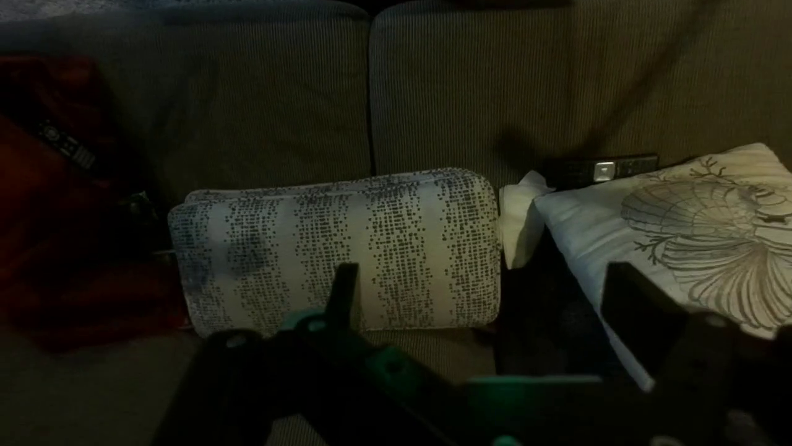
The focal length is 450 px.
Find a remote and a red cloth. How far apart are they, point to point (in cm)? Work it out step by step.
Remote: at (624, 168), depth ≈ 81.9 cm
Red cloth: at (80, 205), depth ≈ 88.3 cm
Difference in the image plane ≈ 102.8 cm
Depth difference = 88.3 − 81.9 = 6.4 cm
Total distance = √(difference in the image plane² + depth difference²) = √(102.8² + 6.4²) = 103.0 cm
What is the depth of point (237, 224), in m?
0.764
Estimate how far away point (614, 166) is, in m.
0.819
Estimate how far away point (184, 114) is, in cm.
86.2
